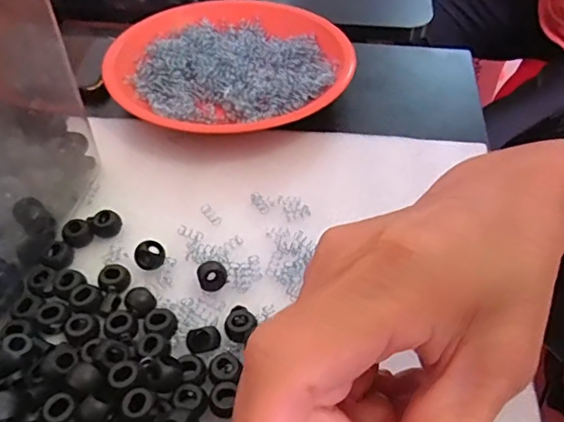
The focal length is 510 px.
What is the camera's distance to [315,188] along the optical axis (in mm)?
351

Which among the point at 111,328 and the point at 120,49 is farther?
the point at 120,49

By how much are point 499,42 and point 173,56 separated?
0.828 meters

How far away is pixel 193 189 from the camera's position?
0.351 meters

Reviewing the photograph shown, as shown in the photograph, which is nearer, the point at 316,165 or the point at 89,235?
the point at 89,235

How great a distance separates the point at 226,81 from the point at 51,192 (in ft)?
0.542

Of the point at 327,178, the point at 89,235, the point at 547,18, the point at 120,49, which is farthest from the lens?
the point at 547,18

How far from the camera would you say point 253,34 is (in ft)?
1.552

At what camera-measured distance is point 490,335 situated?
0.136 metres

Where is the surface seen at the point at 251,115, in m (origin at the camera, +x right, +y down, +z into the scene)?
(-0.023, -0.073, 0.395)

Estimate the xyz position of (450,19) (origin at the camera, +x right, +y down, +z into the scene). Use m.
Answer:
(0.343, -0.387, 1.045)

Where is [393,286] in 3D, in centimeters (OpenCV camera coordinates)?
(2.6, 1.8, 12.0)

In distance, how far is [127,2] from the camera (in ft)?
1.725

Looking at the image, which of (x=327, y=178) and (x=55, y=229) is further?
(x=327, y=178)

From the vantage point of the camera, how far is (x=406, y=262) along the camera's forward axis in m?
0.122

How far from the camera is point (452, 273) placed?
12.6cm

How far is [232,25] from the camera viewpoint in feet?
1.582

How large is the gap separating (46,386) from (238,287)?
11.0 centimetres

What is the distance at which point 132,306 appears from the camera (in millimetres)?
283

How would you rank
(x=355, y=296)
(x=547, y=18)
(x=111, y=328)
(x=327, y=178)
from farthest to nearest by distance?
1. (x=547, y=18)
2. (x=327, y=178)
3. (x=111, y=328)
4. (x=355, y=296)

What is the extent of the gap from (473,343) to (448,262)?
0.091ft

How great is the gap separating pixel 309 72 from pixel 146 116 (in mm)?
136

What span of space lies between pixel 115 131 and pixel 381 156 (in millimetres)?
200
